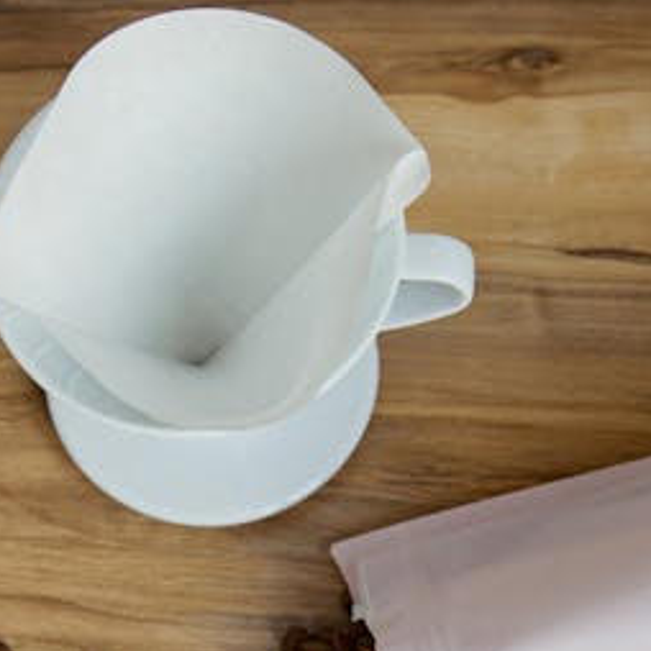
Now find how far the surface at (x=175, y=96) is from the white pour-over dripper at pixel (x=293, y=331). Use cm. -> approx. 7.2 cm
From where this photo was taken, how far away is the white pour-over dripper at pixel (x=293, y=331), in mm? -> approx. 682 mm
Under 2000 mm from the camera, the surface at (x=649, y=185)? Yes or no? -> yes
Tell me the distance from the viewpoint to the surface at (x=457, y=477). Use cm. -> approx. 74.9 cm
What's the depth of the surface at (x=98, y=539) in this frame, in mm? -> approx. 745 mm
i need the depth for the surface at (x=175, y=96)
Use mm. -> approx. 676 mm
